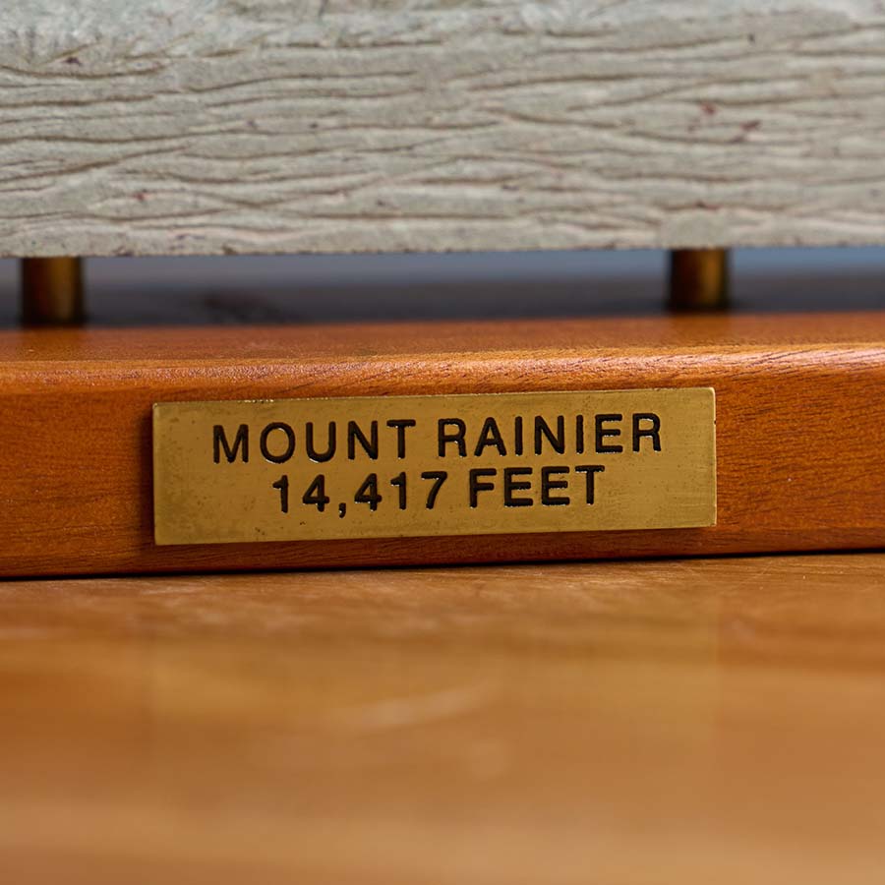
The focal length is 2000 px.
Judging from the image, how far is the rectangular nameplate at pixel (433, 466) from the metal support pin at pixel (52, 291)? In inches, please. Just the number.
2.9

Tell me the distance from the viewpoint to the rectangular nameplate at pixel (433, 466). In inches, please. Just the number.
8.2

What's the camera depth reading for the metal support pin at pixel (52, 291)? In inches, please. Just the number.
10.2

Taking depth into account, what's the distance between point (783, 35) and point (79, 388)? In inches, please. Just the number.
3.8

What is the distance between the camera and point (30, 216)? In inches, please. Just the number.
9.4

the camera and point (783, 35) more than 4 inches apart? Write 1 for yes and 0 for no.
1

Can you estimate how far point (30, 216) is from point (289, 115)? In inches, please. Just the number.
1.3

Less than 19 inches from the camera: is that where point (289, 115) is? Write 1 for yes and 0 for no.
1

